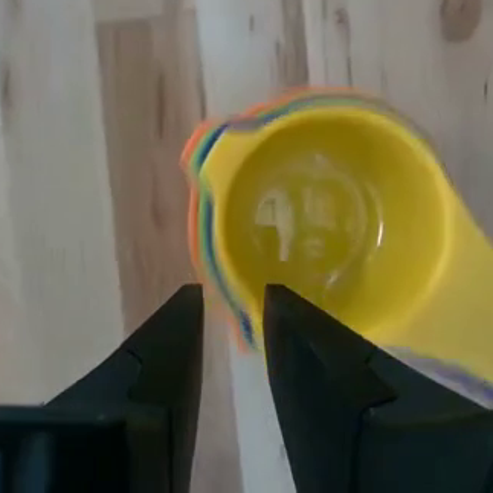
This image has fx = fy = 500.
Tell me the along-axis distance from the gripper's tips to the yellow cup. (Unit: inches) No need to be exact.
3 inches
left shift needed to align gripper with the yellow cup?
No
